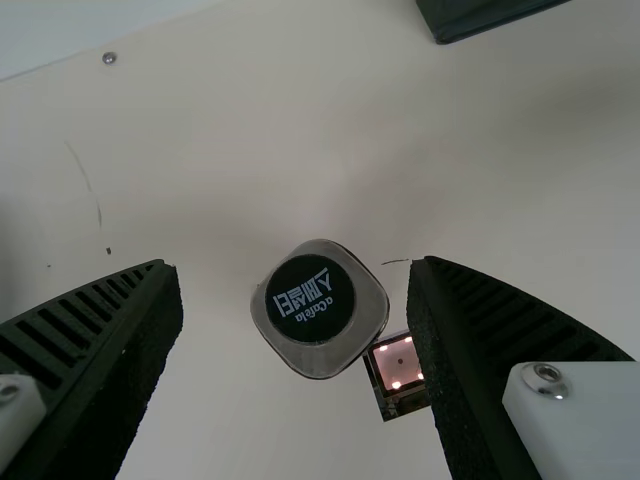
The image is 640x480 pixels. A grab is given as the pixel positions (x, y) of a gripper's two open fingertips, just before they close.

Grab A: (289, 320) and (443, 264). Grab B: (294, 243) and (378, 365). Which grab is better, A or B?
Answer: B

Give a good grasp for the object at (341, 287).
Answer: [[261, 367], [385, 262]]

